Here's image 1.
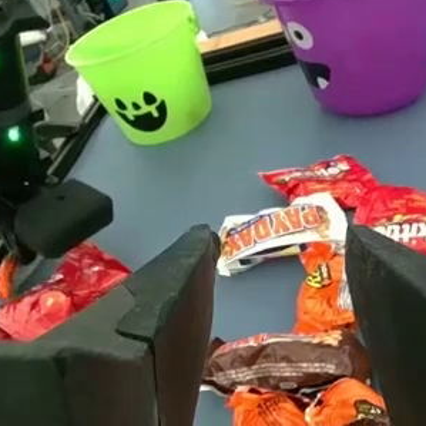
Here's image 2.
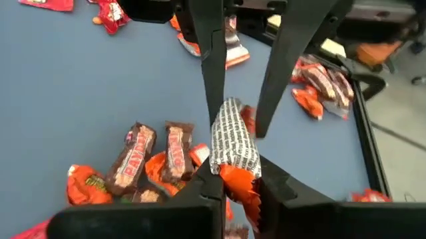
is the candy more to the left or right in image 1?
right
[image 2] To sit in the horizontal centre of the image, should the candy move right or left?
right
